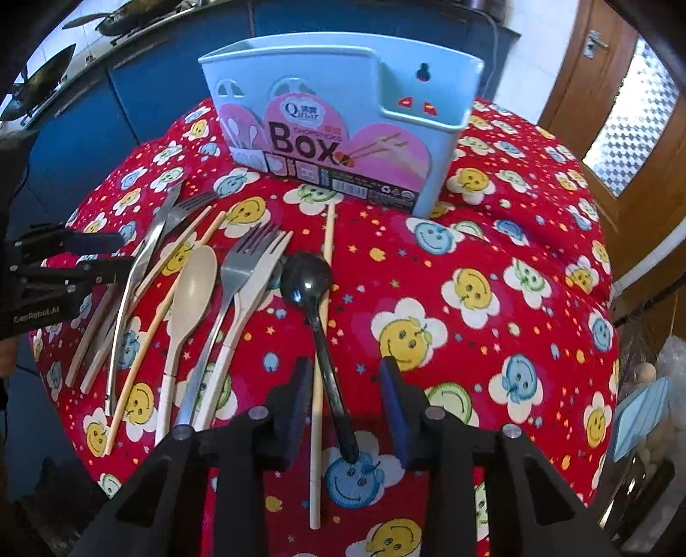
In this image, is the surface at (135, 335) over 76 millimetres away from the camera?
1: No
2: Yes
2
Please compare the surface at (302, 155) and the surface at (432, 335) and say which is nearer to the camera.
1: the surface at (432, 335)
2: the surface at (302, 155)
1
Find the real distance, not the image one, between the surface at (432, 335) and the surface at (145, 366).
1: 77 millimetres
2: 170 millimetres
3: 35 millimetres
2
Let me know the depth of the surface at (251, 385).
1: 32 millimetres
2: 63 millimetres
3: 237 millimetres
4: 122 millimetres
4
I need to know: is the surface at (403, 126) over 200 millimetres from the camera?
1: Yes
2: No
2
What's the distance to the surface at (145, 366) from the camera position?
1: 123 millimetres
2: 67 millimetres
1
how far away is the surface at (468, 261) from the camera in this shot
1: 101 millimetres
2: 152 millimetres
2
